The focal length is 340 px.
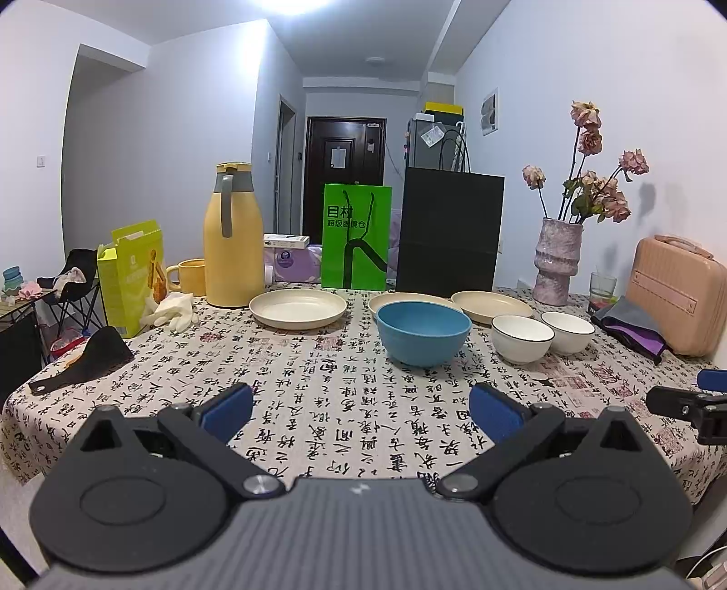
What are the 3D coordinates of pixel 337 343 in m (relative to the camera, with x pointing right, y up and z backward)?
(-0.043, -0.074, -0.606)

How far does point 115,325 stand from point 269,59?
3.495 meters

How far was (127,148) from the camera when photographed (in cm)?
277.5

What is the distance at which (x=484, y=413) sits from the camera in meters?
0.120

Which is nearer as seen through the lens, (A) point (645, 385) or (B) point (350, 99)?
(A) point (645, 385)

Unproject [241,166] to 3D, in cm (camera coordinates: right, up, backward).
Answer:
(-26.8, 30.1, -67.9)

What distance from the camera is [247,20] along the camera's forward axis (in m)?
2.396

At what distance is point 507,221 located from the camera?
2169 mm

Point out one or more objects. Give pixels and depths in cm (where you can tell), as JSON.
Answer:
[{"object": "bench", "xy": [317, 400], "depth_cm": 43.8}, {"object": "blue bowl", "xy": [423, 332]}, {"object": "yellow jug", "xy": [232, 236], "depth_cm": 68.7}]

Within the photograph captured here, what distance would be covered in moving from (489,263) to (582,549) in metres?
0.892

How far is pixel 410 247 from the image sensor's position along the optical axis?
89.6 cm

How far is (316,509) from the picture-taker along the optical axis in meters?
0.052

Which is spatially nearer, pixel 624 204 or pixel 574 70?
pixel 624 204

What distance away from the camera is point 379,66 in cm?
385.6

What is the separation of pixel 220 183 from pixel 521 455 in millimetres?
754

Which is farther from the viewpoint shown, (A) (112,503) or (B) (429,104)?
(B) (429,104)

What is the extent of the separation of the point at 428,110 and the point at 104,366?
377.3 centimetres

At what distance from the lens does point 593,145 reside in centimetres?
61.8
